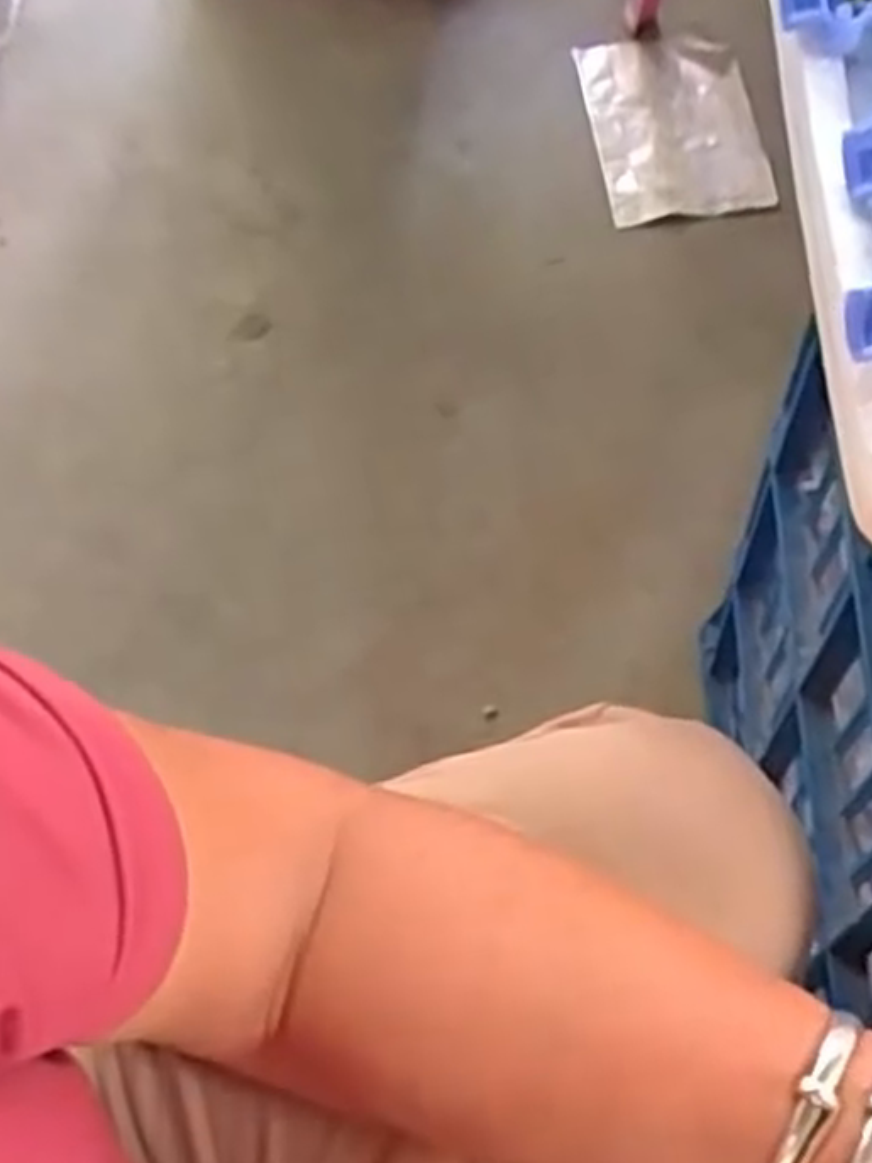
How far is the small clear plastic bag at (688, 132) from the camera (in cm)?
104.1
